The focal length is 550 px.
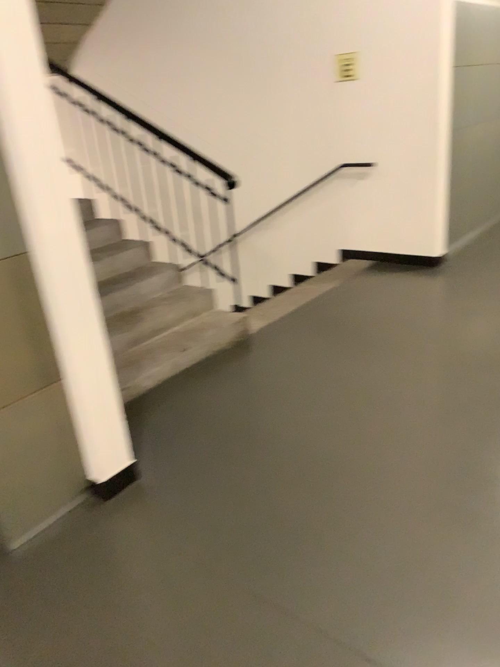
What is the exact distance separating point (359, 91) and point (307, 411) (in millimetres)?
3142

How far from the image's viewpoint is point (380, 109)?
15.5 feet

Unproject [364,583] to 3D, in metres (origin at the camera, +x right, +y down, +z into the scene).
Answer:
(0.38, 0.84, 1.80)

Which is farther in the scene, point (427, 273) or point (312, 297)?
point (427, 273)

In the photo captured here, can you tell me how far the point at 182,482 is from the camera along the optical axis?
2.39 meters

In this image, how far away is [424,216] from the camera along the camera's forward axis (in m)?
4.80

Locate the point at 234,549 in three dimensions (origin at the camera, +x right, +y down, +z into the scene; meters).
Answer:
(-0.05, 0.81, 2.00)

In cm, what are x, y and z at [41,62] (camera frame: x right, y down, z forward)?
(-66, -84, 177)

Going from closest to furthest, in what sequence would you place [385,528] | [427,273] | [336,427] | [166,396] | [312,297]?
[385,528] → [336,427] → [166,396] → [312,297] → [427,273]

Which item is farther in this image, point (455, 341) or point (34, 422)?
point (455, 341)

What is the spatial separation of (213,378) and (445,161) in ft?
9.22

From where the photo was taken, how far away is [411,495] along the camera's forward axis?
85.6 inches

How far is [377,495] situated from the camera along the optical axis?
219cm

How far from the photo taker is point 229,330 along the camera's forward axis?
371 cm

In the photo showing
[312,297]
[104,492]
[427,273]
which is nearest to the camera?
[104,492]

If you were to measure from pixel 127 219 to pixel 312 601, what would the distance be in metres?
3.27

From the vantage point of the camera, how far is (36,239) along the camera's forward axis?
195cm

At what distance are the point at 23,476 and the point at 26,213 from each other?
97cm

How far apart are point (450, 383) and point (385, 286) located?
1.68 metres

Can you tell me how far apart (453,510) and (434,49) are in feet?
12.0

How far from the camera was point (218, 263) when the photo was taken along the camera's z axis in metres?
4.00

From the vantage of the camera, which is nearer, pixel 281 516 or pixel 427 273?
pixel 281 516

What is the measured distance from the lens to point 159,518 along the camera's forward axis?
219cm
